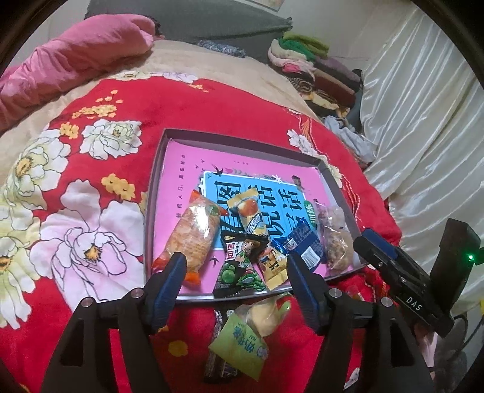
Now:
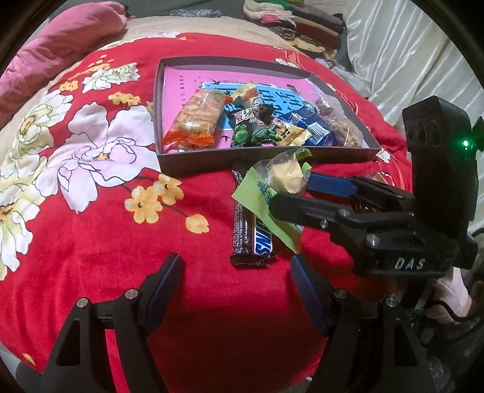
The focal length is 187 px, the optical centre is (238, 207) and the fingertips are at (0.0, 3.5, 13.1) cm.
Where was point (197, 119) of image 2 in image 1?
[188, 252]
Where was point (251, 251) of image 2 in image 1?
[219, 376]
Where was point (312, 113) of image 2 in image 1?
[309, 231]
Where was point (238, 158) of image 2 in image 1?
[221, 303]
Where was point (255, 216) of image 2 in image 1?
[225, 361]
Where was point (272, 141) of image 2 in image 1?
[256, 287]
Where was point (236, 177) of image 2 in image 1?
[217, 318]
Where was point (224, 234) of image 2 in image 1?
[199, 358]
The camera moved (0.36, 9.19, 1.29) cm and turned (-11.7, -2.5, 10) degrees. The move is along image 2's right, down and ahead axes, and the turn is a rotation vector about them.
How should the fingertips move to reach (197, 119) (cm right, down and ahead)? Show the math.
In image 1: (188, 252)
Lens distortion: too large to triangulate
Estimated depth ≈ 15.1 cm
Right of the camera ≈ -3.6 cm
Down from the camera ≈ -7.8 cm
From the fingertips = (right, down, depth) - fingertips = (-3.6, -7.8, 15.1) - (0.0, 3.5, 13.1) = (-3.6, -11.3, 2.0) cm
Between the fingers? no
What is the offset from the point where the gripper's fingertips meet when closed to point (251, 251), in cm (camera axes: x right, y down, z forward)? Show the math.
In image 1: (219, 376)
Lens distortion: too large to triangulate
Estimated depth ≈ 12.7 cm
Right of the camera = (x - centre x) × depth / focal length = (251 - 238) × 12.7 / 187 = 0.9 cm
Down from the camera = (y - centre y) × depth / focal length = (251 - 207) × 12.7 / 187 = 3.0 cm
From the fingertips = (right, down, depth) - fingertips = (0.9, 3.0, 12.7) - (0.0, 3.5, 13.1) = (0.9, -0.5, -0.4) cm
Between the fingers? yes
